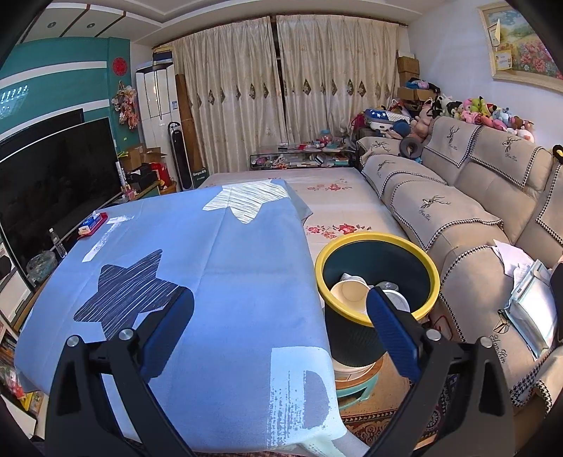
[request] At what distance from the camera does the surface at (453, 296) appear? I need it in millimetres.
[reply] The surface at (453, 296) sits about 612 millimetres away.
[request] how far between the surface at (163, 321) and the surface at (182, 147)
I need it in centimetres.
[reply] Around 269.6 centimetres.
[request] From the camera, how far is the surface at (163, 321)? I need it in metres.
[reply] I'd say 0.073 metres.
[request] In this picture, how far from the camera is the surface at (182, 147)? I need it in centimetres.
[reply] About 229.1 centimetres.
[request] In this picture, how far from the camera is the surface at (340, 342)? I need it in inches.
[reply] 14.9 inches, roughly.
